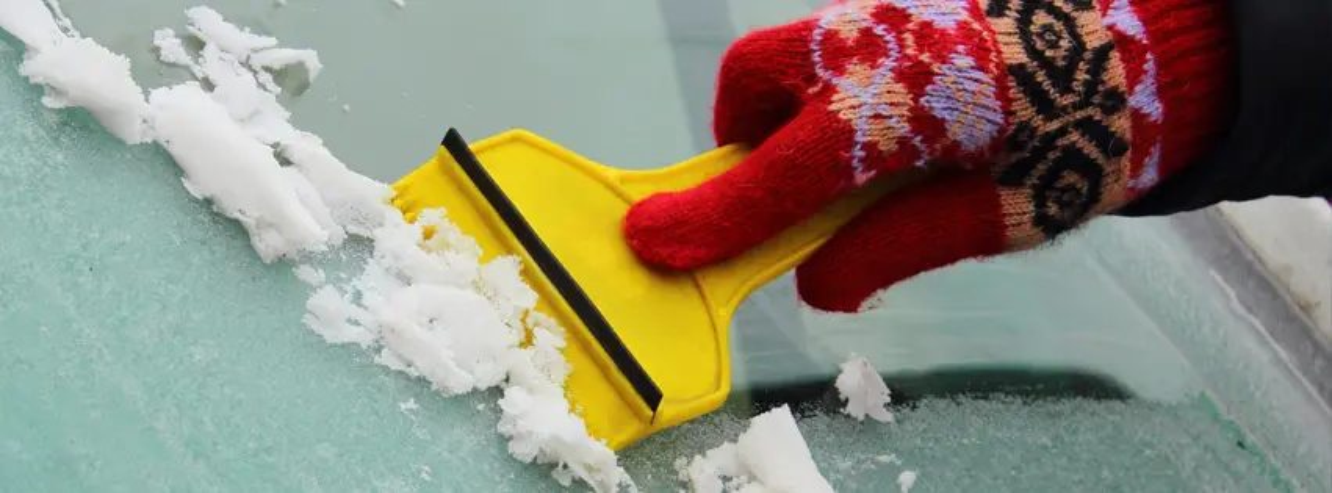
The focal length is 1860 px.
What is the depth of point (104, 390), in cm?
47.3
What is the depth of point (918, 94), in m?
0.532
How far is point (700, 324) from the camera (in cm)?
55.9
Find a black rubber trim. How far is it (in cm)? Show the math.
Pixel: (553, 273)
Edges: (446, 135), (659, 404)
Apparent size = sqrt((659 - 446)**2 + (404 - 135)**2) = 343 px
Real size ~ 10.0 cm
Distance = focal length * real size / apparent size = 1860 * 10.0 / 343 = 54.2 cm
